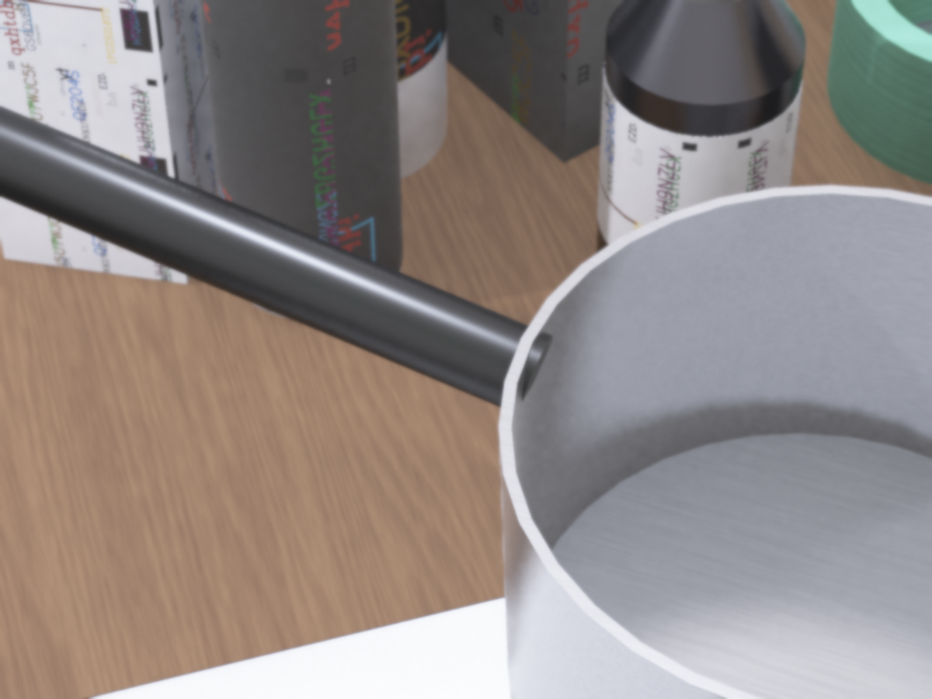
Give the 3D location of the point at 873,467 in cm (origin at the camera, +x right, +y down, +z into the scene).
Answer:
(11.4, 3.3, 72.1)

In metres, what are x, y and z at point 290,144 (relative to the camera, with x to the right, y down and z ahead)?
(-0.048, -0.057, 0.710)

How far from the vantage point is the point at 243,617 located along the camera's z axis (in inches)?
27.25

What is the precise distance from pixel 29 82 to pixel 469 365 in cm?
17.8

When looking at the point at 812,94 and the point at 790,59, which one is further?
the point at 812,94

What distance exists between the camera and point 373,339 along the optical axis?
0.636m

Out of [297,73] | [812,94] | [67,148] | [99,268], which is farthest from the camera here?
[812,94]

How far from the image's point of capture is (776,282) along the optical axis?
2.255 feet

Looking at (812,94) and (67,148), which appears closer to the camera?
(67,148)

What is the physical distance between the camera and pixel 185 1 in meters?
0.730

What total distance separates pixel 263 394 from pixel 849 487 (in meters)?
0.170

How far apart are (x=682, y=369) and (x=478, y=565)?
77mm

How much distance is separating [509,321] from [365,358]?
12.8 cm

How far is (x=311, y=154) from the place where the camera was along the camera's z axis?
71.4 centimetres

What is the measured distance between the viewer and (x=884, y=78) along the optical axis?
79.1cm

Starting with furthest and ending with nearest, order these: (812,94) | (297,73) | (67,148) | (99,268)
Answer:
(812,94)
(99,268)
(297,73)
(67,148)

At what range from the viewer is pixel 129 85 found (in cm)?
72.2

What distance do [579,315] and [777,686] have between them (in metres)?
0.111

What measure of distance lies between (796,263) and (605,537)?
92mm

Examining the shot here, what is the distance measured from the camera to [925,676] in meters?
0.672

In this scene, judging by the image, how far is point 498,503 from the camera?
71.9 centimetres

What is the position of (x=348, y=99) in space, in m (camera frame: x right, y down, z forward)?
(-0.032, -0.068, 0.703)
